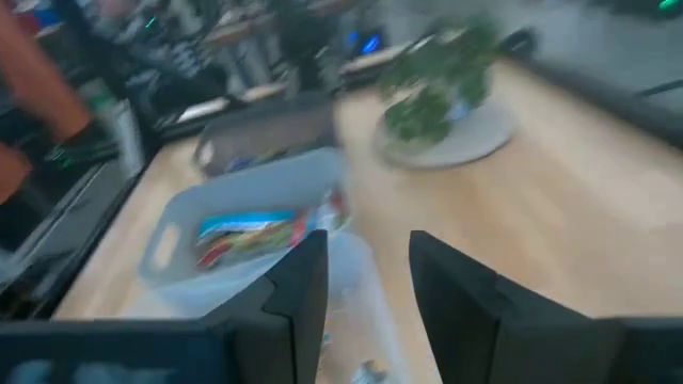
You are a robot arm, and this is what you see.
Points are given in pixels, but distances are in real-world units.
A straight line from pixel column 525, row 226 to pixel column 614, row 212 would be 8.0 cm long.
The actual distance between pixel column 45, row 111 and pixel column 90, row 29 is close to 20.2 cm.
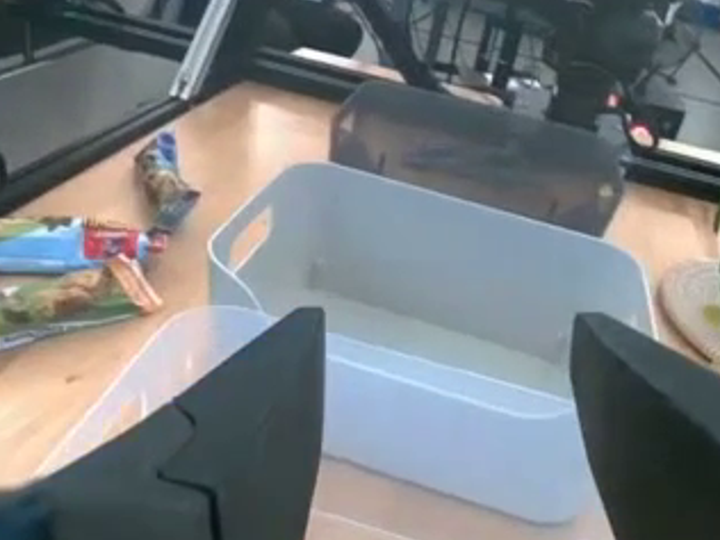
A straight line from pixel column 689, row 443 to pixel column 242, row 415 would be 4.4 cm long.
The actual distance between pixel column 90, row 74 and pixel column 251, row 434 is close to 309.9 cm.
